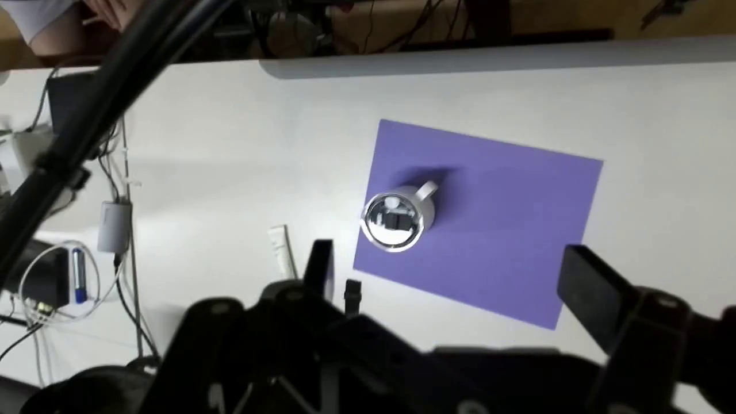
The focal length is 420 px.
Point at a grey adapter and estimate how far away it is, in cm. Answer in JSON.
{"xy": [113, 226], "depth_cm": 84.6}
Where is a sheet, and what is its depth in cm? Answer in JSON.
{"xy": [506, 213], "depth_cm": 62.7}
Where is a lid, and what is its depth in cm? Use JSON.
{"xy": [394, 230], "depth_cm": 58.6}
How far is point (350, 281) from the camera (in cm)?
72.8
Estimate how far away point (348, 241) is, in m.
0.719
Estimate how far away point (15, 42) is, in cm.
161.1
